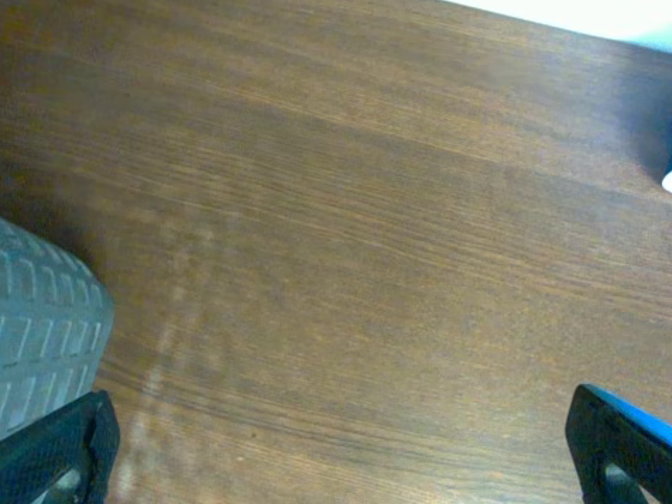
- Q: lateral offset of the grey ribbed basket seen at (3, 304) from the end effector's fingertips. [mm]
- Left by 168mm.
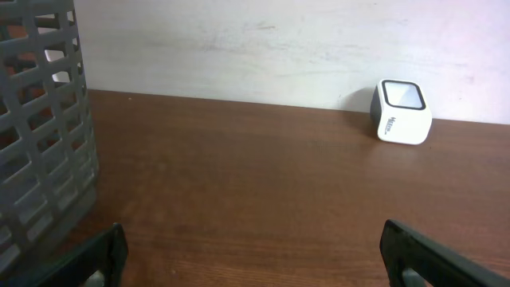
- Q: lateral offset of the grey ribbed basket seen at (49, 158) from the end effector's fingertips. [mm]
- Left by 184mm.
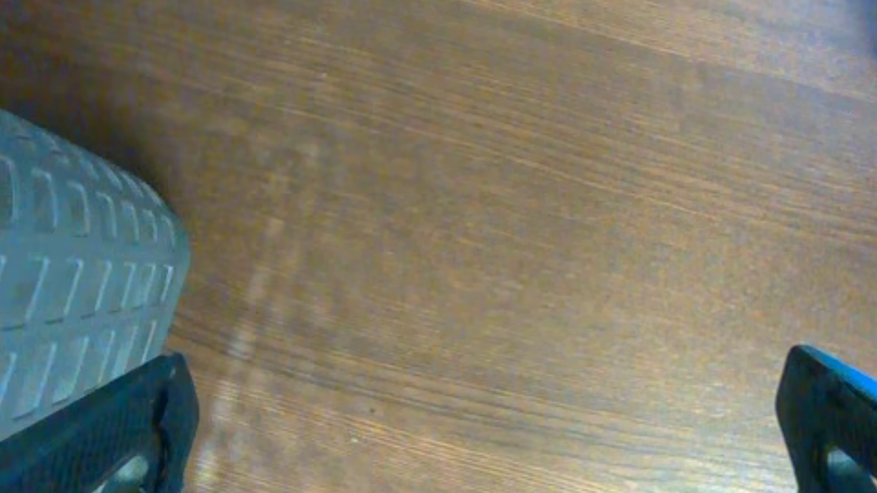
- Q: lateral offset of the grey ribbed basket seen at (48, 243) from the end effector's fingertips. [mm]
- Left by 169mm.
